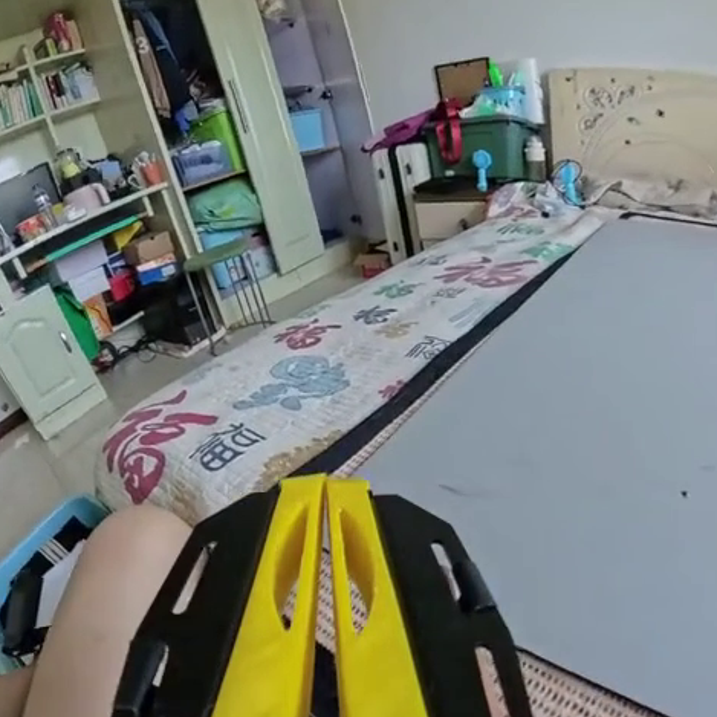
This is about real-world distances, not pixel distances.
How far do you reckon point (182, 297) is from point (525, 375)?
Answer: about 310.4 centimetres
Could you figure out which of point (462, 506) and point (682, 367) is farther away?
Answer: point (682, 367)
i need the depth for point (182, 297)
Answer: about 330.2 centimetres
